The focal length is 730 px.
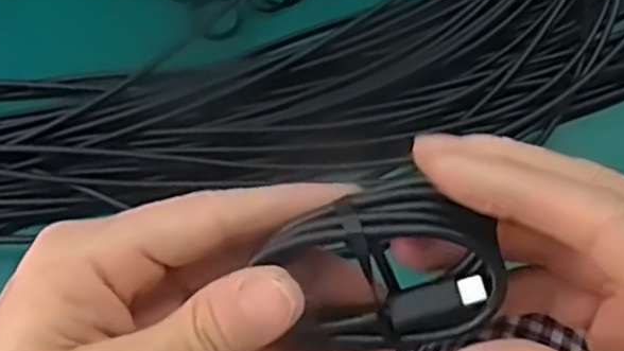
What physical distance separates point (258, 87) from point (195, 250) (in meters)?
0.15

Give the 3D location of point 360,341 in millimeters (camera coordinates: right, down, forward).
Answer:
(14, 47, 207)

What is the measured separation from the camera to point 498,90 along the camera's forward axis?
339mm

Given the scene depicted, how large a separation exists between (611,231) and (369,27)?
0.701 feet

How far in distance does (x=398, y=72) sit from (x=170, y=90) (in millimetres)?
107

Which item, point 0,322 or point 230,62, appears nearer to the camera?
point 0,322

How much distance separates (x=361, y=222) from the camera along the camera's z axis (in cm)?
20.0

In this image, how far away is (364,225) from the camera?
20.0 cm

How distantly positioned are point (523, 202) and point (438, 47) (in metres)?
0.19

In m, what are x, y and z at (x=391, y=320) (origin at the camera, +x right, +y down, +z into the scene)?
(0.022, 0.040, 0.202)

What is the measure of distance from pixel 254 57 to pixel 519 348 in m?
0.21

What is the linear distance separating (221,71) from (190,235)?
152mm

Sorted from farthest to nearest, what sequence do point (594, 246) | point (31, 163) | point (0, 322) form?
point (31, 163)
point (0, 322)
point (594, 246)

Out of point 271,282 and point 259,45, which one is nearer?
point 271,282

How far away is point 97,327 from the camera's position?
0.20 metres

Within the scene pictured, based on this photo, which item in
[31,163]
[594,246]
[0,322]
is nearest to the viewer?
[594,246]

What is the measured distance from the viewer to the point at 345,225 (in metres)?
0.20

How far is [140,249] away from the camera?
0.20m

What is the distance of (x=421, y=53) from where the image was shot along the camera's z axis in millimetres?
351

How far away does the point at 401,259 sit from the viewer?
8.42 inches

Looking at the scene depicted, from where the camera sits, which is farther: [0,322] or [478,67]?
[478,67]

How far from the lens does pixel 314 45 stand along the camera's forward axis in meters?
0.36

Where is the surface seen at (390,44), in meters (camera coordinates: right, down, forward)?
(0.038, -0.064, 0.354)
